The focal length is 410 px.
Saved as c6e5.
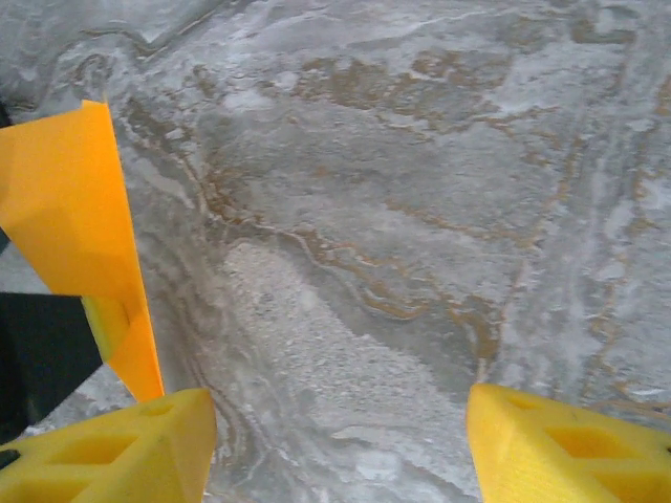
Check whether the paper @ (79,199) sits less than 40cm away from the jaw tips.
Yep.
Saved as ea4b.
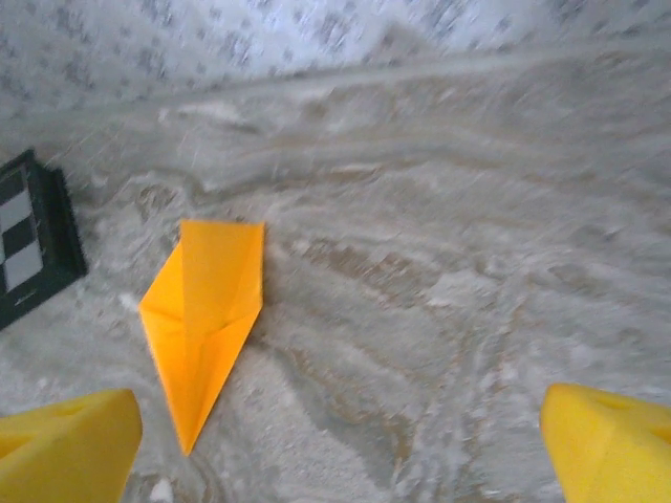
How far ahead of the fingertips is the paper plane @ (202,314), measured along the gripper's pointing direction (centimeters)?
22.4cm.
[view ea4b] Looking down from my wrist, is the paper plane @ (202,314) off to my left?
Yep.
